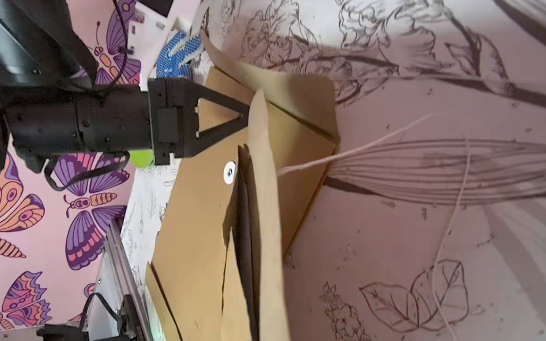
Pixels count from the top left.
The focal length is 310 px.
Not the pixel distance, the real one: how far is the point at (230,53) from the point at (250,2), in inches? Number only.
2.2
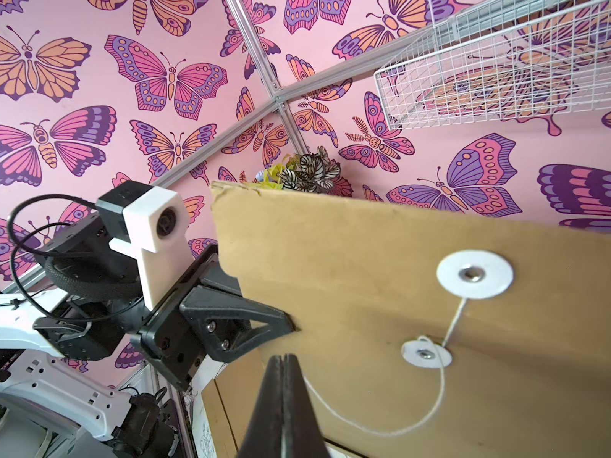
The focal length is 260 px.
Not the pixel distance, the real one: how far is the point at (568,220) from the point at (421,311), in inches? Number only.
21.5
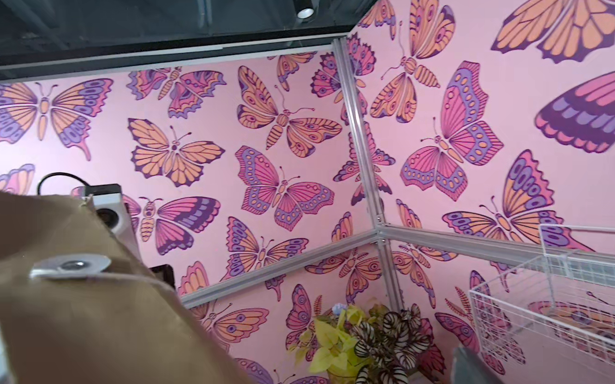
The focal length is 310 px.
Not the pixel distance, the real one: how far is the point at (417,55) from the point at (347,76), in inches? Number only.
11.5
